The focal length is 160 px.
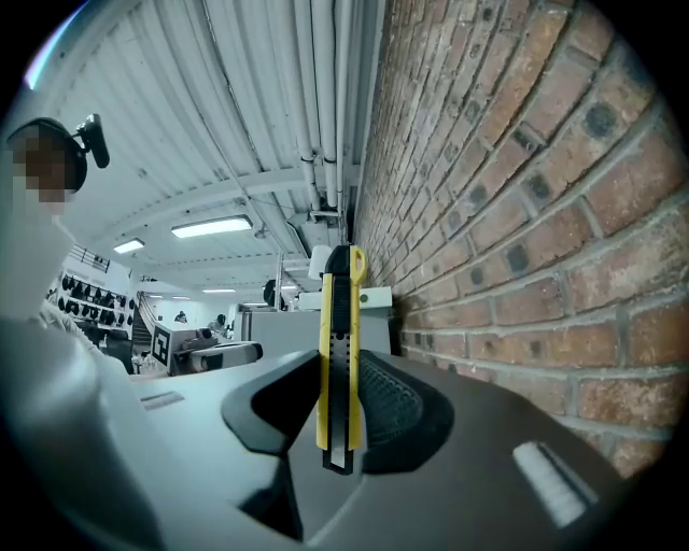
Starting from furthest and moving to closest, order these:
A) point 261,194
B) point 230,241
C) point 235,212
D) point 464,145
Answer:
point 230,241, point 235,212, point 261,194, point 464,145

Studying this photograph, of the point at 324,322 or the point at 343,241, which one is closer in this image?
the point at 324,322

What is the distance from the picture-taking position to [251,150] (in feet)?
3.804

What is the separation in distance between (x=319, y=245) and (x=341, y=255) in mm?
796

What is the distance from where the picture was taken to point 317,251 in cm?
89.1

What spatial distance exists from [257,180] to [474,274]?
5.953ft

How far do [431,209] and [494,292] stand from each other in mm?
244

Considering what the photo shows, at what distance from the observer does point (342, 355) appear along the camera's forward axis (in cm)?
10.3

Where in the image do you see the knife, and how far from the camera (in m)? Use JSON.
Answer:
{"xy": [336, 367], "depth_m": 0.102}

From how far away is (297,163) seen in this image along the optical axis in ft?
4.519

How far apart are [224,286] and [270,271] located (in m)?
1.682

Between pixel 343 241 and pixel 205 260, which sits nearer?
pixel 343 241

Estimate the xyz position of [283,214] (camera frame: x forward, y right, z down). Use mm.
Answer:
(2102, -842, -808)

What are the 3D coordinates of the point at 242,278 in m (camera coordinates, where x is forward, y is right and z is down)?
(3.877, -2.681, 0.137)

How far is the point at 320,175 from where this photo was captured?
1.397 meters

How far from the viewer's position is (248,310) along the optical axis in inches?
20.92

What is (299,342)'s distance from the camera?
505 millimetres

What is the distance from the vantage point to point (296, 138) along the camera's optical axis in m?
0.827
